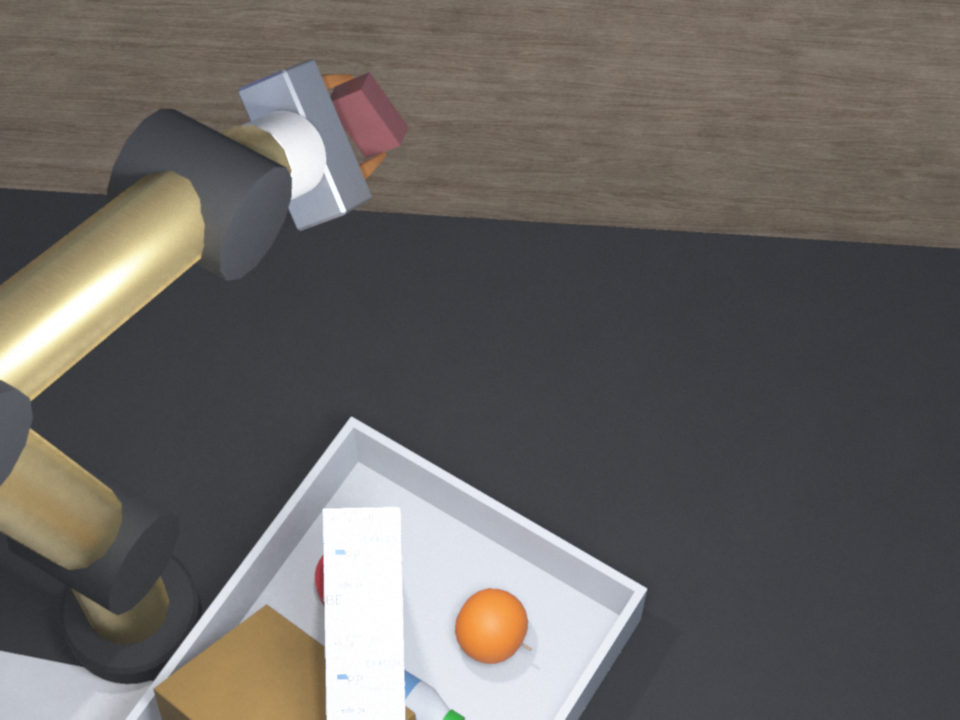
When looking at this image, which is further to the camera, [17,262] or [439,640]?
[17,262]

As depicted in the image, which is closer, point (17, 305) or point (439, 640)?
point (17, 305)

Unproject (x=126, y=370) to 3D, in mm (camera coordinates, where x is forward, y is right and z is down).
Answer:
(1745, -331, 10)

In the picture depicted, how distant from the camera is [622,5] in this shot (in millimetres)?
2721

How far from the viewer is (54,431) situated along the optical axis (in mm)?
1715

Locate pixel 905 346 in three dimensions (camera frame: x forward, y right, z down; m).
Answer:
(1.756, 0.401, -0.013)

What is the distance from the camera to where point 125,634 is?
5.120 feet

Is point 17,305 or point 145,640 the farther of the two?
point 145,640

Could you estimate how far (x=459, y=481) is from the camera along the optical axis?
1.608 metres

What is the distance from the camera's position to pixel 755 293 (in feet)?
5.852

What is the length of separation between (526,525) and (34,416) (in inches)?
18.87

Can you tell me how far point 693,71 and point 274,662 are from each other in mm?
1424

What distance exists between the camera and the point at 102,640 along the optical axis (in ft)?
5.191

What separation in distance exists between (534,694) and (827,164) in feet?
4.011

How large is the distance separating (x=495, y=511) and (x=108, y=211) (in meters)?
0.489

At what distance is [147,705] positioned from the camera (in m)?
1.516

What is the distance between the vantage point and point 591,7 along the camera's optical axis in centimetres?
271.9

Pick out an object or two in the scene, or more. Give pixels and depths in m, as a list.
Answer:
- block (368, 115): 1.532 m
